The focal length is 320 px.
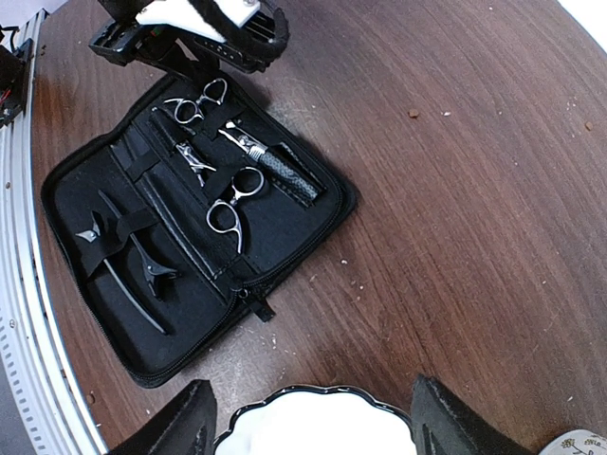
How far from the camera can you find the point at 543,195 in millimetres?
218

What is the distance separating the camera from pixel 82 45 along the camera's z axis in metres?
0.33

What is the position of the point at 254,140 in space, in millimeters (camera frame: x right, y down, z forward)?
(-41, -65, 240)

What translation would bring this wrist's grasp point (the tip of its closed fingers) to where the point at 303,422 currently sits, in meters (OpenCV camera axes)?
(-0.004, 0.068, 0.083)

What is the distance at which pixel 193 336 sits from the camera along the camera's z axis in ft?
0.68

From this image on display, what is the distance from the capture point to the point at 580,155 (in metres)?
0.22

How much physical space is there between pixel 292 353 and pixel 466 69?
286 millimetres

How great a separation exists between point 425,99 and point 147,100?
258 mm

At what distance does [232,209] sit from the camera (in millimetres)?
231

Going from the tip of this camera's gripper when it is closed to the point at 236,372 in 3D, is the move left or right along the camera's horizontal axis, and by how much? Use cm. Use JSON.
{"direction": "left", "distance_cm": 5.4}

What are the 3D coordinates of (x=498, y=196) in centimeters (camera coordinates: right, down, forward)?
(15.0, -2.3, 22.3)

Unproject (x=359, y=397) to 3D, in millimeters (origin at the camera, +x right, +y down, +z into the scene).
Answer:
(30, 101, 169)

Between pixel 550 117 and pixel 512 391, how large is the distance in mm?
244

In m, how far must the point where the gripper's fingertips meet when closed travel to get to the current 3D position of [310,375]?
0.13

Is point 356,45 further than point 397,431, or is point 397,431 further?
point 356,45

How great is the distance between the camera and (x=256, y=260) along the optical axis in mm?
229

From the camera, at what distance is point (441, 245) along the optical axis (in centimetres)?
22.1

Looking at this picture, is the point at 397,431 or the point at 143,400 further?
the point at 143,400

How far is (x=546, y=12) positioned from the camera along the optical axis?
10.30 inches

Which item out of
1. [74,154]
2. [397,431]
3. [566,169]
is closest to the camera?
[397,431]

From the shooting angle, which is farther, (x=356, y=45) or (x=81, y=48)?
(x=81, y=48)

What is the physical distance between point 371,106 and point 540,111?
0.546 feet

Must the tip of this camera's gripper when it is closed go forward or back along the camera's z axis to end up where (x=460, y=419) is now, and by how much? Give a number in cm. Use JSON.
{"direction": "back", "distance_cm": 2.9}

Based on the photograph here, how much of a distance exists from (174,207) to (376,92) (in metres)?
0.19

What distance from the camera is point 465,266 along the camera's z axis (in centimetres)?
21.5

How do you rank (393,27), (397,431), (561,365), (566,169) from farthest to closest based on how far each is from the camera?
(393,27)
(566,169)
(561,365)
(397,431)

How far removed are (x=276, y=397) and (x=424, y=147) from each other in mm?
208
